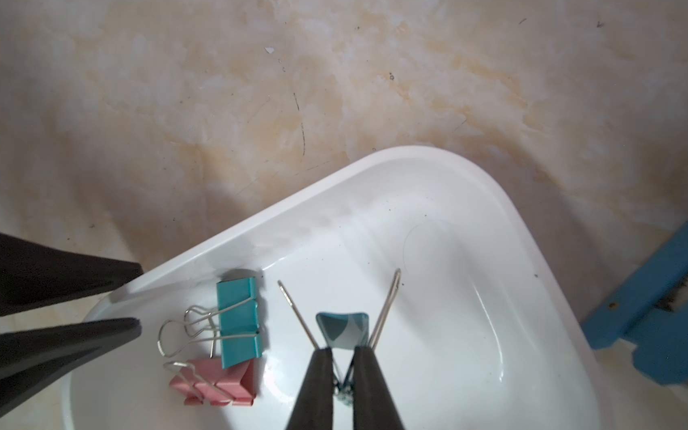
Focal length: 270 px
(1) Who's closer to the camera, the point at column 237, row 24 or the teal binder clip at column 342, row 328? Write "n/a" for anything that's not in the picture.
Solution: teal binder clip at column 342, row 328
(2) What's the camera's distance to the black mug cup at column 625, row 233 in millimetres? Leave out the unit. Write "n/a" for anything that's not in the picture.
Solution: n/a
